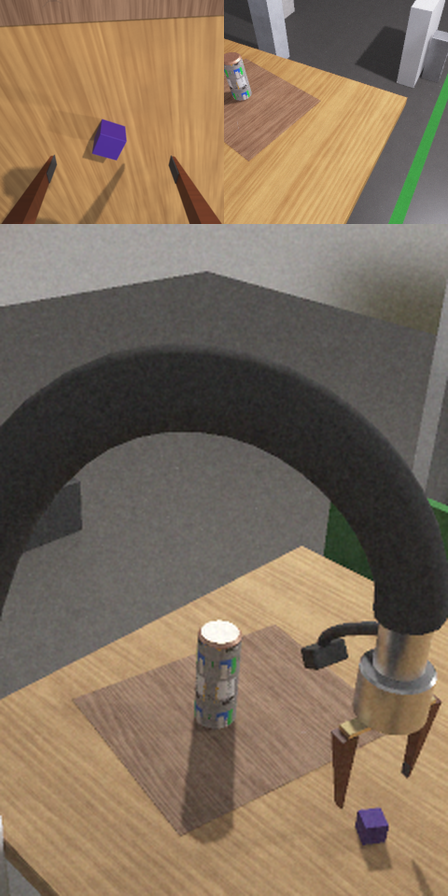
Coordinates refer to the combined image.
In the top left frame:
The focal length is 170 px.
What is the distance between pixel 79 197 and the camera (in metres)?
0.246

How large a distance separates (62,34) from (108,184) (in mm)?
188

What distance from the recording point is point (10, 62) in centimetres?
15.3

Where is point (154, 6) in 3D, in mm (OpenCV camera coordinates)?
(32, -80, 130)

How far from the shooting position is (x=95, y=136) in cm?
19.1

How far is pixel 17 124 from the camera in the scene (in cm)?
18.5

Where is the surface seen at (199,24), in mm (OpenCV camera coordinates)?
(70, -70, 136)

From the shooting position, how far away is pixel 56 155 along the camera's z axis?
20.7cm

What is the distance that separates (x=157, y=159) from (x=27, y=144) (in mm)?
154

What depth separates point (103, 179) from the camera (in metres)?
0.226

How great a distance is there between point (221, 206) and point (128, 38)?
276mm

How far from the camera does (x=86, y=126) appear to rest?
0.609ft

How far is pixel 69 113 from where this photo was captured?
178 mm
